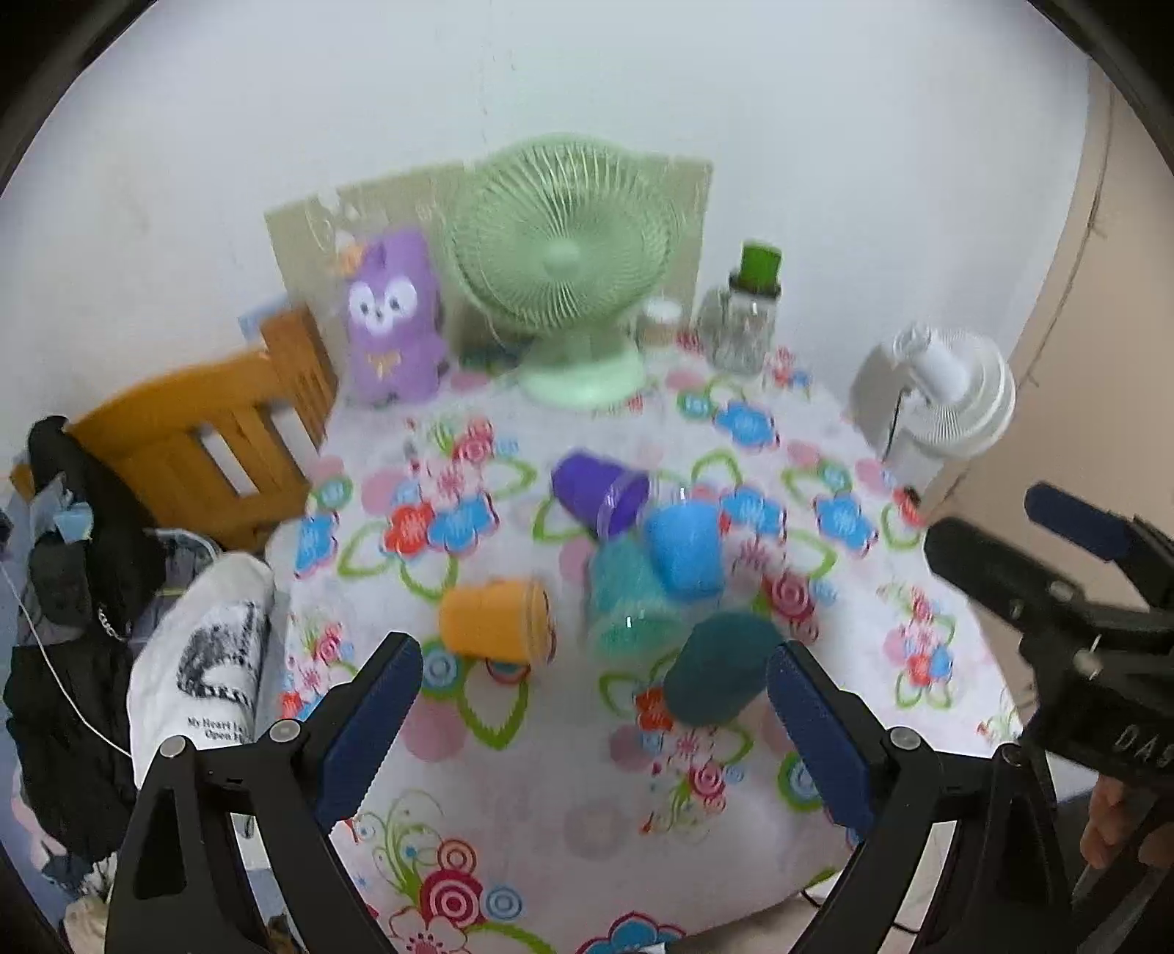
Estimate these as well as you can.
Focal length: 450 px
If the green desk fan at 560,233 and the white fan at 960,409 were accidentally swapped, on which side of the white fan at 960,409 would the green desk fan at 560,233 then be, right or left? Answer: right
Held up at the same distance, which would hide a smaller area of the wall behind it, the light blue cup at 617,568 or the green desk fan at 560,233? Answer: the light blue cup
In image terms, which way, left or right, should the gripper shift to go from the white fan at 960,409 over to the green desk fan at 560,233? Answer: left
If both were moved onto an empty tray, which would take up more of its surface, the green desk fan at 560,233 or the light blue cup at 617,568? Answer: the green desk fan
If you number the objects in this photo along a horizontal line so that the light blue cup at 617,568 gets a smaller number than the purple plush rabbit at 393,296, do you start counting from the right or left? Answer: right
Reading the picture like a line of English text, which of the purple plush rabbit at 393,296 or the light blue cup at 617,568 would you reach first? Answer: the purple plush rabbit
